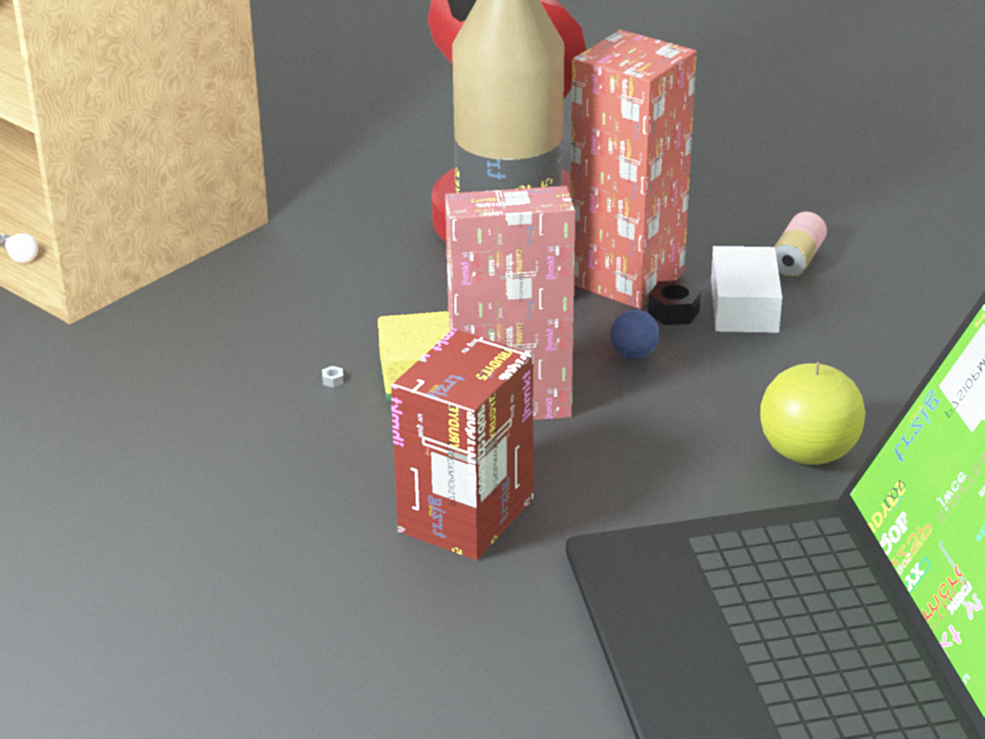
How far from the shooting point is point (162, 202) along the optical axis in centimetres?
160.9

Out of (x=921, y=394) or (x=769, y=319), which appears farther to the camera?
(x=769, y=319)

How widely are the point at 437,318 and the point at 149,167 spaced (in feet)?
0.94

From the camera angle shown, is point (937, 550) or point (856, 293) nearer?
point (937, 550)

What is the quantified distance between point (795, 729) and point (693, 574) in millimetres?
158

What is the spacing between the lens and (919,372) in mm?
1507

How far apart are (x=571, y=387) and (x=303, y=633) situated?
1.022 ft

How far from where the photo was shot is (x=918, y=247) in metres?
1.67

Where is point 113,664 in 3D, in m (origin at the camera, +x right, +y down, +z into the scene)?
(-0.248, 0.193, 1.232)

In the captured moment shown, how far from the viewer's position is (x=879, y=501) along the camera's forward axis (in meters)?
1.31

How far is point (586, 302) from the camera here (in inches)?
63.00

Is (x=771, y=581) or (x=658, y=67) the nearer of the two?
(x=771, y=581)

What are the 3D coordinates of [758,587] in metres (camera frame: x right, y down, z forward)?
(0.180, 0.147, 1.270)

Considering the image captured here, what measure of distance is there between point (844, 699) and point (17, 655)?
538 millimetres

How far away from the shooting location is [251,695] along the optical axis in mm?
1207

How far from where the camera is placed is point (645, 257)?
61.64 inches

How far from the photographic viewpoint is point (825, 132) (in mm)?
1862
